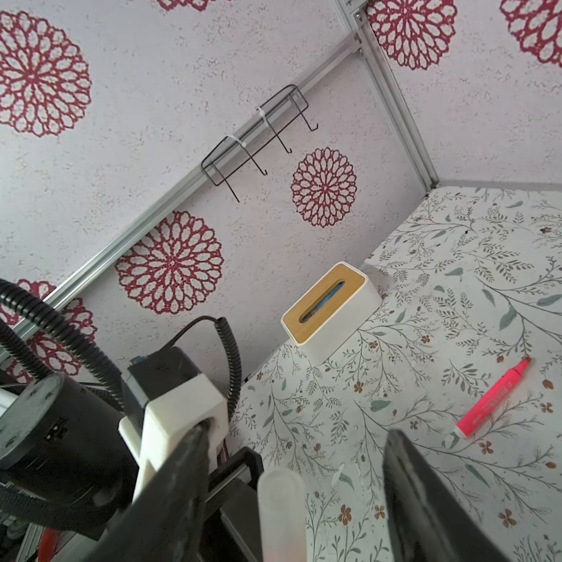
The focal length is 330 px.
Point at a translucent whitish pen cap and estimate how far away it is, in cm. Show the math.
Position in the image: (281, 487)
Edges: (259, 515), (304, 514)
Size in pixels = √((304 − 259)² + (515 − 514)²) = 45 px
True size ≈ 1.5 cm
Distance from the camera = focal length × true size ÷ size in pixels = 330 × 1.5 ÷ 45 = 11.0 cm
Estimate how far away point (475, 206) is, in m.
0.656
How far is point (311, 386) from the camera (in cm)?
58.3
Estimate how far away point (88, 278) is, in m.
0.600
